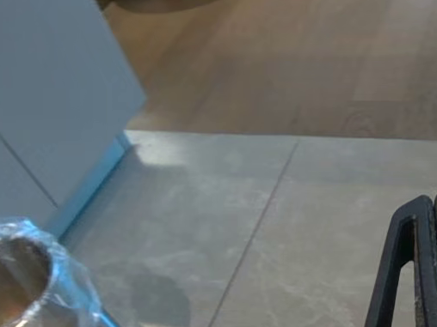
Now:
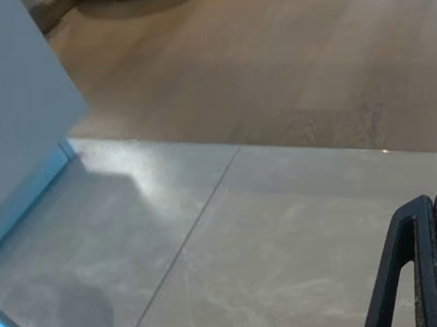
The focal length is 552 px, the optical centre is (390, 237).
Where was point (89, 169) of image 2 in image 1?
[146, 161]
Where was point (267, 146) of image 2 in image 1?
[328, 137]
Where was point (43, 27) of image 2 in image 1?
hidden
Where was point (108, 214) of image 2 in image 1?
[173, 205]
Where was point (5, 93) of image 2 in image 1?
[74, 81]
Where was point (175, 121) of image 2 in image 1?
[230, 112]
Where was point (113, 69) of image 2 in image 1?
[161, 61]
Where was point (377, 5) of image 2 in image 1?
out of view
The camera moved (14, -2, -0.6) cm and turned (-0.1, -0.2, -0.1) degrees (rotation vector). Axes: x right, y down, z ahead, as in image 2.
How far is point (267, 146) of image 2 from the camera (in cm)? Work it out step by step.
In image 1: (328, 137)
Lens distortion: small
Without the rotation = (328, 137) rotated by (0.1, 0.2, 0.1) degrees = (330, 136)
Disparity in x = 330 - 267 = 63 px
Pixels from centre = 330 - 390 = -60 px
Depth = (focal length * move right - pixels from centre * move ahead) / disparity = (552 * 14 - (-60) * (-0.6)) / 63 = (7728 - 36) / 63 = 7692 / 63 = 122.1 cm
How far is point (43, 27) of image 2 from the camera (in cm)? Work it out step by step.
In image 1: hidden, so can't triangulate
Estimated depth: about 173.6 cm
